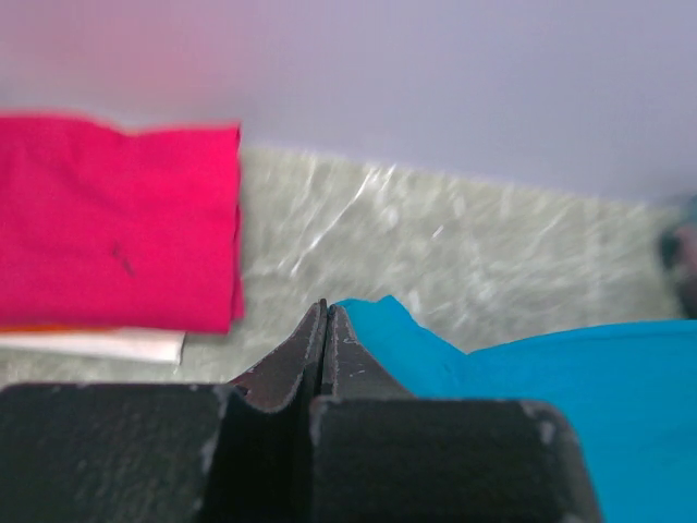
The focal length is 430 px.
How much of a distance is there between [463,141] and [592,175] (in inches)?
8.77

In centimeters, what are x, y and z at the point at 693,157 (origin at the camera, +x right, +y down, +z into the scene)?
(46.7, -14.4, 56.8)

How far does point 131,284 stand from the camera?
33.5 cm

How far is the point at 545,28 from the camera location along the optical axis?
37.9 centimetres

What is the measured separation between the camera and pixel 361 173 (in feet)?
1.762

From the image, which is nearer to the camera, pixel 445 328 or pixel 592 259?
pixel 445 328

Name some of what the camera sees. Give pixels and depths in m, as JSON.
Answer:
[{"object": "folded magenta-red t-shirt", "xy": [114, 218], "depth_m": 0.350}, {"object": "flat white board", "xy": [98, 345], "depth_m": 0.372}]

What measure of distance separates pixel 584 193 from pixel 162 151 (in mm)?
586

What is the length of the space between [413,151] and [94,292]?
38.6 cm

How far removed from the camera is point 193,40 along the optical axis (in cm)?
37.8

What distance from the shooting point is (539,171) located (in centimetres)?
58.6

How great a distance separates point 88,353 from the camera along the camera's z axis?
1.220ft

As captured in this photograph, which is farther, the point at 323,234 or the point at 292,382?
the point at 323,234

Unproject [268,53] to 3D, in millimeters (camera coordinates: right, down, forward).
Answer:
(-73, -196, 394)

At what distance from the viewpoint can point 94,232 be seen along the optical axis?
0.341m

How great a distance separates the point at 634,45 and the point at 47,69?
0.557 m

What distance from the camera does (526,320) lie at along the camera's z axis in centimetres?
53.1
